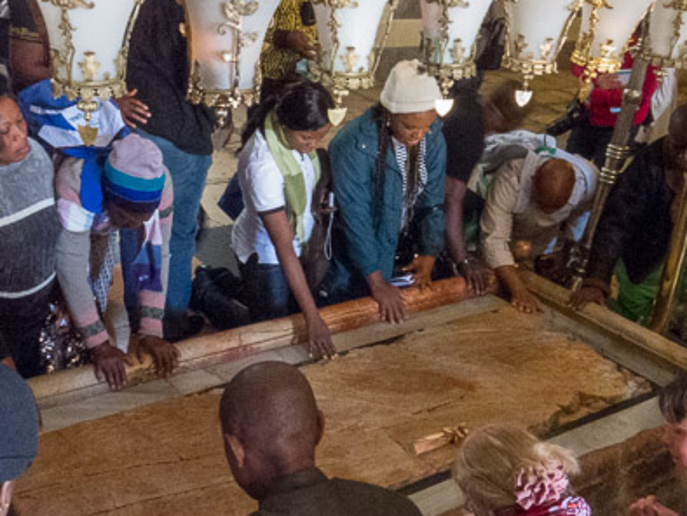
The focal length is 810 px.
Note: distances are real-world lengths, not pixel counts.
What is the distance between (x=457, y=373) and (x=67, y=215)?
57.8 inches

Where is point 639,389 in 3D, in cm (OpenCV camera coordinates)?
(103, 46, 288)

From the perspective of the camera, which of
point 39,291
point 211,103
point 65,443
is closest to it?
point 211,103

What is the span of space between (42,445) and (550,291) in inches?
83.4

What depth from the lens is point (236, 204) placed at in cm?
368

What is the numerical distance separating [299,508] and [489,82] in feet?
30.4

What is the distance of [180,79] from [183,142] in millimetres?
302

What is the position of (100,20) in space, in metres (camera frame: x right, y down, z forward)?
(-0.45, -0.44, 1.47)

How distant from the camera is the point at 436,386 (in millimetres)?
2768

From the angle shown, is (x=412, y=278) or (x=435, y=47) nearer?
(x=435, y=47)

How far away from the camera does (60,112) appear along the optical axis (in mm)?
2680

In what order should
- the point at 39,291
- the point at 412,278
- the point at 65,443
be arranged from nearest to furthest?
the point at 65,443 → the point at 39,291 → the point at 412,278

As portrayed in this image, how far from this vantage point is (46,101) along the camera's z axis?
2.66 metres

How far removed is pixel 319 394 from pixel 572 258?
158cm

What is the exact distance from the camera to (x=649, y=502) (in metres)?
2.17

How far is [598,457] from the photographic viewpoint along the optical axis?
2460 millimetres

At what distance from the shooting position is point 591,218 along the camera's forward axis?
12.0 ft

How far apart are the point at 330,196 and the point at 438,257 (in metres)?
0.60

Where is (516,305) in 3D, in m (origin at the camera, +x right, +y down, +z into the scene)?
(0.71, 0.20, 3.38)

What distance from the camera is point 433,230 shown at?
363cm

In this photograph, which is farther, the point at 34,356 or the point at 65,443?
the point at 34,356

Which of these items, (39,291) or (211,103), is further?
(39,291)

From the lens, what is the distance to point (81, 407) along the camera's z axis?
2.47m
